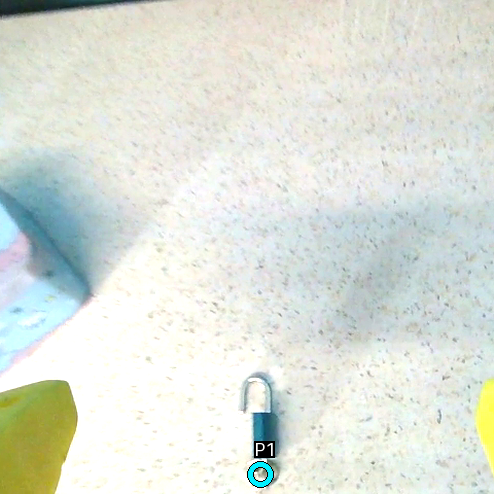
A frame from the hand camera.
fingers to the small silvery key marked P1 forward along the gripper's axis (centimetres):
8.7
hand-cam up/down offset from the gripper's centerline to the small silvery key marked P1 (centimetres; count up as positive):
-15.4
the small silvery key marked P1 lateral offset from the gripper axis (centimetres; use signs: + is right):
-0.6
